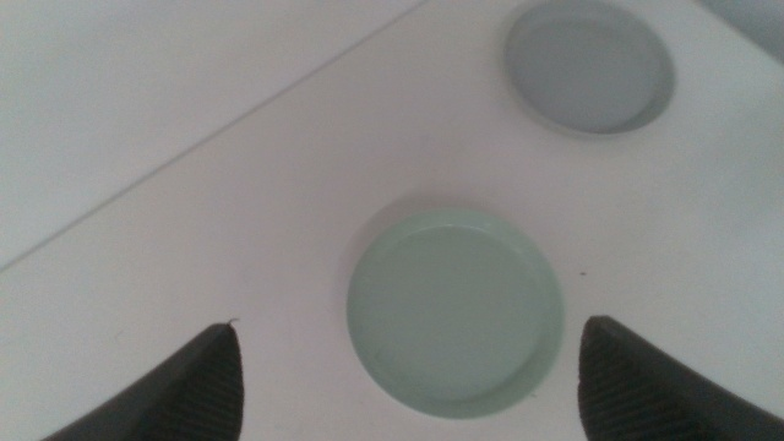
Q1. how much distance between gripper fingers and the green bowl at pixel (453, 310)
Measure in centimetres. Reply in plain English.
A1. Right now, the green bowl is 37.3 cm from the gripper tips.

